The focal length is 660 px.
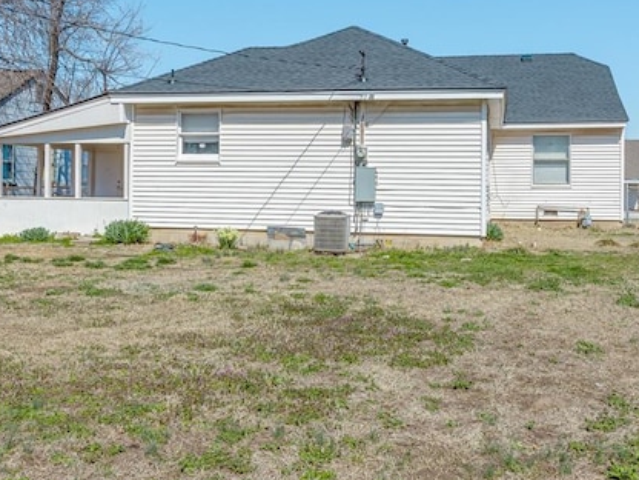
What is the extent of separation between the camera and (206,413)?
3804 millimetres

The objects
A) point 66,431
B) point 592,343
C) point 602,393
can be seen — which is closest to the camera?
point 66,431

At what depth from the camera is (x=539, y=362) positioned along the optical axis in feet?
16.0

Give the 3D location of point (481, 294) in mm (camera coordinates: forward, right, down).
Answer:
(7678, 1875, 624)

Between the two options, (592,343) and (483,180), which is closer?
(592,343)

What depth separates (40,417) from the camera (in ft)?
12.2

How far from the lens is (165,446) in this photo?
3.34m

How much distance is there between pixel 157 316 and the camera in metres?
6.42

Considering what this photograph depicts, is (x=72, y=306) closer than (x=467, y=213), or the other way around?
(x=72, y=306)

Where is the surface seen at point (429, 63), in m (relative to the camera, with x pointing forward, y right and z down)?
(12.86, 2.17, -3.47)

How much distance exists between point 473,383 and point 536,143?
14.9 metres

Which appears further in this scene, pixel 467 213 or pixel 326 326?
pixel 467 213

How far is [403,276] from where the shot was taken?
9135mm

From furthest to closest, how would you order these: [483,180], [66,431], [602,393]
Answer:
[483,180] > [602,393] > [66,431]

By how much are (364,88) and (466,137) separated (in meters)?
2.06

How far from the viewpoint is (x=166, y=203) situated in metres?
13.3

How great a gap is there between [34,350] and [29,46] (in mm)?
18310

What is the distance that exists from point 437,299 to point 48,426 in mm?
4684

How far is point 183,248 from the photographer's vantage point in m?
12.4

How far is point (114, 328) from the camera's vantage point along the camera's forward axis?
19.3 ft

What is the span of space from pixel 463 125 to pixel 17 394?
9.57m

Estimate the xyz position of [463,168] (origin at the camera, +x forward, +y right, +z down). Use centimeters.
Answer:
(1205, 264, -131)

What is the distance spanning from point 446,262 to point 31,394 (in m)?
7.32
